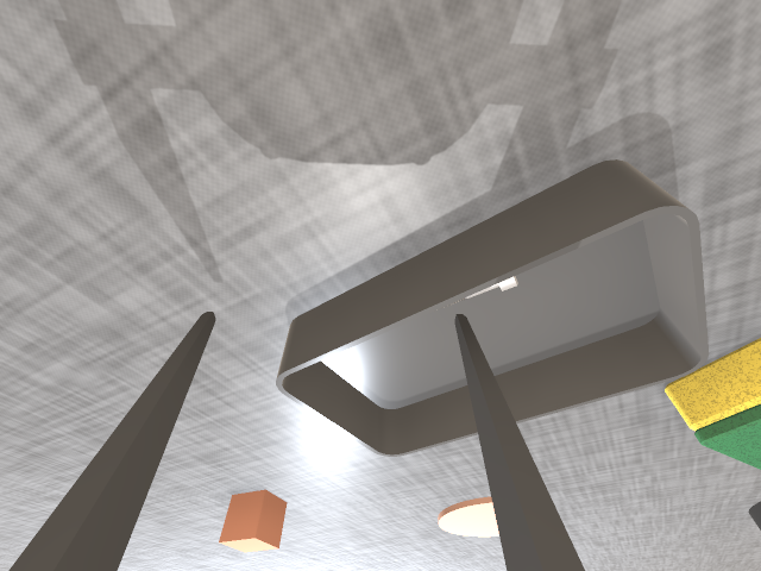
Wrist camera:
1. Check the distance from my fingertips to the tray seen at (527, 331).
7.4cm
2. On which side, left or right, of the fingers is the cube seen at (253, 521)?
left
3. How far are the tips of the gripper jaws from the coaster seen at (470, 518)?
25.9cm
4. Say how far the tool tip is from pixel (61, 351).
12.5cm
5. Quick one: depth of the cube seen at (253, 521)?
24.0cm
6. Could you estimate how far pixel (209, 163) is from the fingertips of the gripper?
5.8cm
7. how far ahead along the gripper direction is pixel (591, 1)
0.7cm
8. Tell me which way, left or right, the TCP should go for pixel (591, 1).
right
